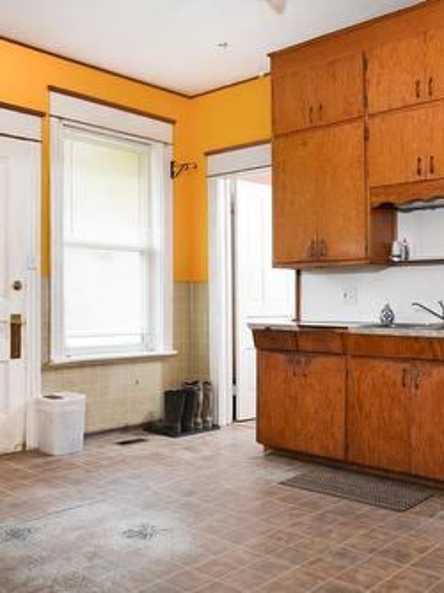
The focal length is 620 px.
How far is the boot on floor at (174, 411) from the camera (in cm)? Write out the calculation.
Edge pixels: (175, 388), (172, 435)
Physical size ≈ 39.3 cm
Size in the image = √((175 - 172)² + (435 - 388)²) = 47 px
Distance from the camera = focal length · physical size / size in the image = 620 · 39.3 / 47 = 518.4 cm
